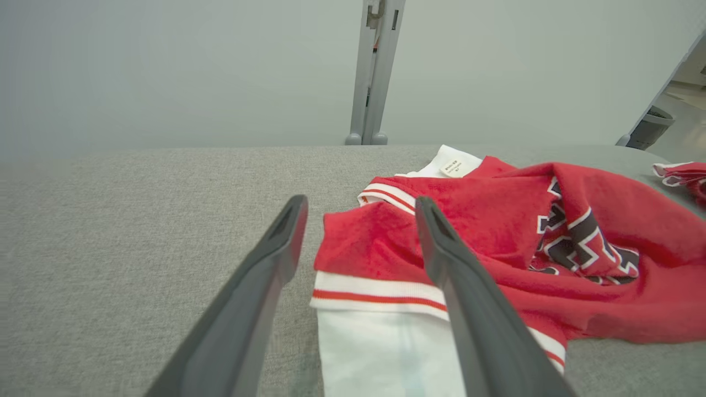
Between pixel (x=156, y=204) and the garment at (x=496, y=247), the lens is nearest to the garment at (x=496, y=247).
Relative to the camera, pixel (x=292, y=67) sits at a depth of 526 mm.
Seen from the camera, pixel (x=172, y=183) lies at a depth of 249 mm.
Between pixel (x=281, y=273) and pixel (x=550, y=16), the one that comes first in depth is pixel (x=281, y=273).
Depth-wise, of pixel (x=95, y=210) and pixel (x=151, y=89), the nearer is pixel (x=95, y=210).
